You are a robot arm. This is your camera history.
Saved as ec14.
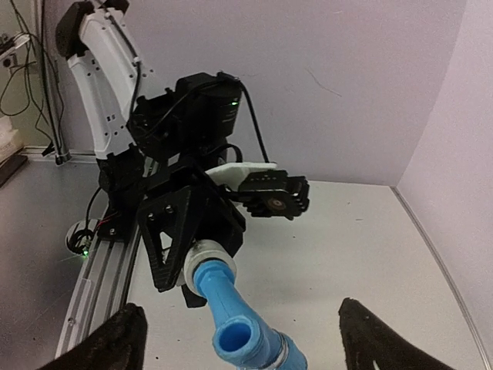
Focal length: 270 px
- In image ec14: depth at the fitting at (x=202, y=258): 0.175 metres
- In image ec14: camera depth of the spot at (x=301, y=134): 0.670 metres
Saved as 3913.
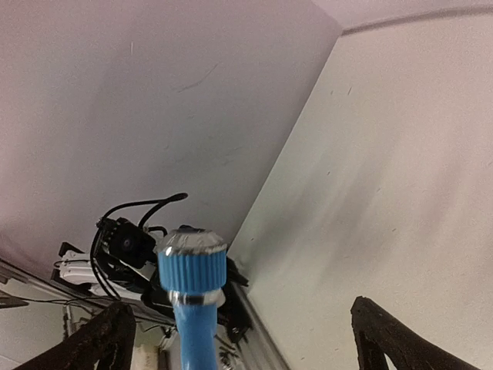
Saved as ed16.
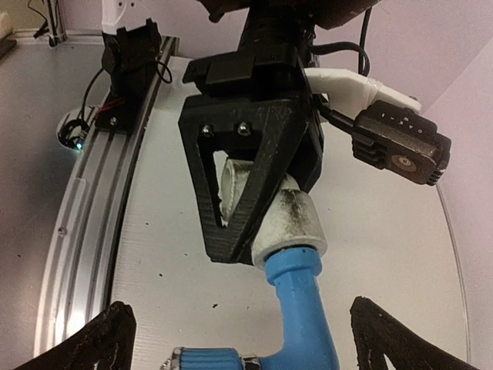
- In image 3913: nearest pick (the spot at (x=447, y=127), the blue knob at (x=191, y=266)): the blue knob at (x=191, y=266)
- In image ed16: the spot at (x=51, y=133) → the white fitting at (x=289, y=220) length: 0.447 metres
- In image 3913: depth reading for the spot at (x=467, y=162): 0.260 metres
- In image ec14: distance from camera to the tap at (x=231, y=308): 0.120 metres
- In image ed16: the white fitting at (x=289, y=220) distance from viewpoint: 0.115 metres
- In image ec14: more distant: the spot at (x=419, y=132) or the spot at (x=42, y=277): the spot at (x=419, y=132)
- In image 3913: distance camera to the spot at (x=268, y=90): 0.652 metres
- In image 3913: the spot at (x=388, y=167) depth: 0.380 metres
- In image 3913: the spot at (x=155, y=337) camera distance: 0.817 metres
